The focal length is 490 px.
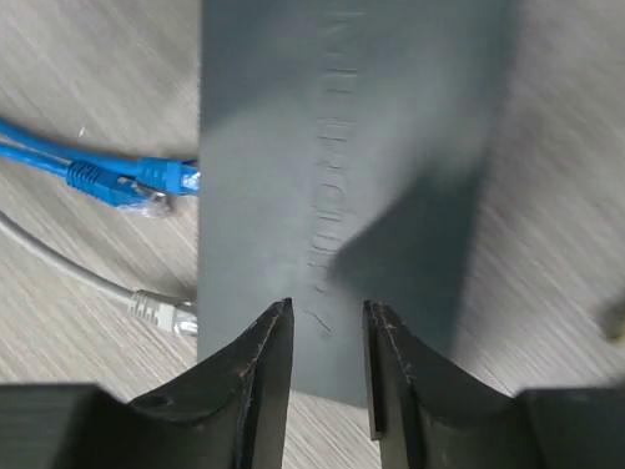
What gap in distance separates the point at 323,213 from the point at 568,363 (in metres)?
0.106

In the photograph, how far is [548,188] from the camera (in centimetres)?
16.3

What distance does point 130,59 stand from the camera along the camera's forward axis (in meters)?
0.208

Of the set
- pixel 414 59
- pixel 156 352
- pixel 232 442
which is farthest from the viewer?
pixel 156 352

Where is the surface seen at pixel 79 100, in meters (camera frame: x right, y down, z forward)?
(-0.102, -0.059, 0.221)

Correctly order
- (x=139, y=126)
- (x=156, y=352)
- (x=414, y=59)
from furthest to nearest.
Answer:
(x=156, y=352), (x=139, y=126), (x=414, y=59)

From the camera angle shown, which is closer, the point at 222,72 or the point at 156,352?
the point at 222,72

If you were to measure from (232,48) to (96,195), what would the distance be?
92 mm

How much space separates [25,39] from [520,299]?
0.235 metres

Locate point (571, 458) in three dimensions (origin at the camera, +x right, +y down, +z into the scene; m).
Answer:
(0.017, 0.014, 0.030)

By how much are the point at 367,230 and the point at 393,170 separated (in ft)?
0.071

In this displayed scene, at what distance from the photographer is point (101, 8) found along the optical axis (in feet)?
0.678

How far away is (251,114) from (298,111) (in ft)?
0.056

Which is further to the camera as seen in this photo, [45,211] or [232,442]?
[45,211]

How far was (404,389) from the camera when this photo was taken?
0.080 meters

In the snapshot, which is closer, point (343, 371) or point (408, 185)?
point (408, 185)

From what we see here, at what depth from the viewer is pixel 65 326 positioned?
0.838 feet

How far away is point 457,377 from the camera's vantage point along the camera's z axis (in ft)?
0.282

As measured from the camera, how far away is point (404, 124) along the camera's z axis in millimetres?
150

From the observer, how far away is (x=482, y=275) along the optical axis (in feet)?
0.580

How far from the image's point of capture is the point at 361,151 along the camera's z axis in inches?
6.17

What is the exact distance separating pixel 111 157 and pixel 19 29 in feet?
0.241

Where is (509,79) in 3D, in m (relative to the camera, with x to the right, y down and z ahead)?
(0.065, -0.051, 0.160)
